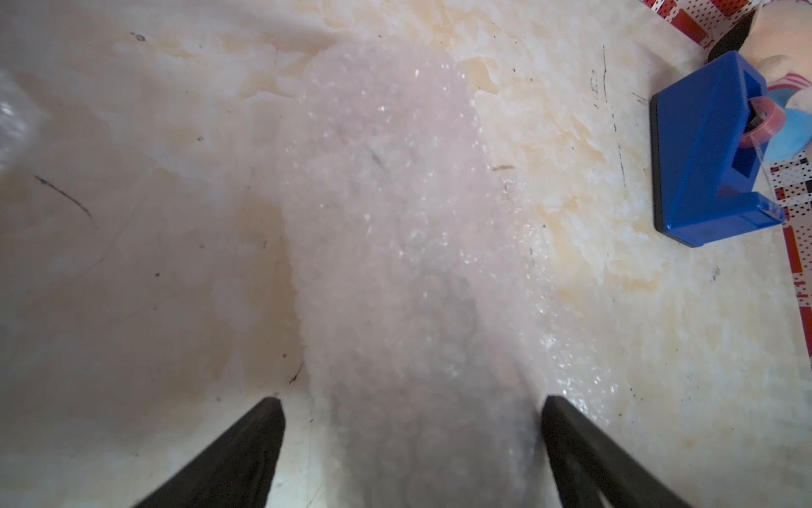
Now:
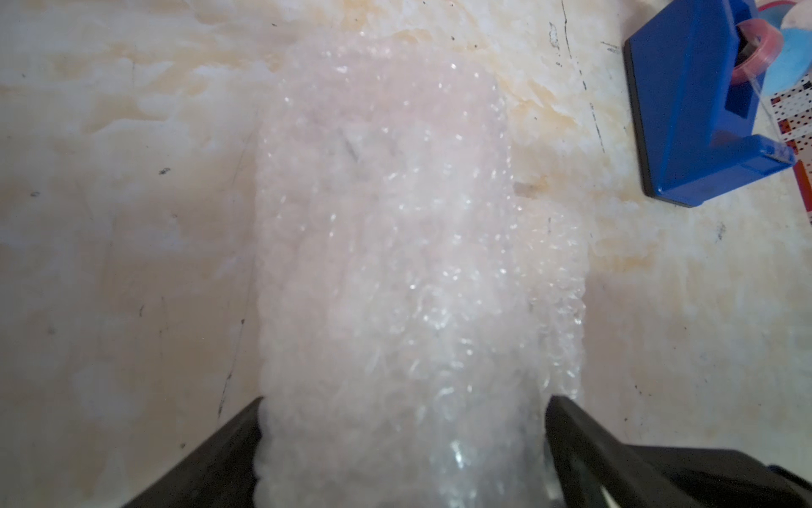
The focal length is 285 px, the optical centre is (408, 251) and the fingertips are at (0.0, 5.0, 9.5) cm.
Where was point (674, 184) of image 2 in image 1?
[682, 223]
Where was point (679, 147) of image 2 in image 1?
[690, 193]
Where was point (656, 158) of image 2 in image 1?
[668, 199]
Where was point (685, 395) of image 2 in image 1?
[671, 406]
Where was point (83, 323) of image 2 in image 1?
[225, 245]
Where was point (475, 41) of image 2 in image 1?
[531, 75]
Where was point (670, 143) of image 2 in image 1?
[682, 188]
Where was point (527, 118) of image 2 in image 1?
[565, 147]
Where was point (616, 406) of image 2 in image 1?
[613, 401]
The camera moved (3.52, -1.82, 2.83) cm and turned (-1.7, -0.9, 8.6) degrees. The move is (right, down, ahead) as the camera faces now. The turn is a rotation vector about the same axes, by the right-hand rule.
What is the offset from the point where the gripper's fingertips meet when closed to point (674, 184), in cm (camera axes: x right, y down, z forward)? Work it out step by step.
Same point in image 1: (682, 223)
Lens distortion: small, but non-square pixels can throw off triangulation
Depth by eye ≈ 21.5 cm
Right of the camera ≈ 20.1 cm
Down from the camera ≈ -4.7 cm
Offset = (right, down, depth) - fingertips = (20.1, -4.7, 21.5) - (0.0, 5.0, 9.5) = (20.1, -9.7, 12.0) cm
Would the fingertips close on that exact spot? no
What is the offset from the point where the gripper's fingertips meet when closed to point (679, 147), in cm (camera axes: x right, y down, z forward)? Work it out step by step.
Same point in image 1: (690, 193)
Lens distortion: small
With the camera's turn undone = (690, 193) rotated by (1.7, 0.9, -8.6) degrees = (689, 140)
Shift in x = 689 - 679 = 10 px
Pixels from centre = 689 - 408 = 281 px
Depth = (focal length * move right - pixels from centre * move ahead) / shift = (285 * 3.52 - 281 * 2.83) / 10 = (1003.2 - 795.23) / 10 = 207.97 / 10 = 20.8 cm
Right of the camera ≈ 19.9 cm
Down from the camera ≈ -7.1 cm
Offset = (right, down, depth) - fingertips = (19.9, -7.1, 20.8) - (0.0, 5.0, 9.5) = (19.9, -12.1, 11.3) cm
Would the fingertips close on that exact spot? no
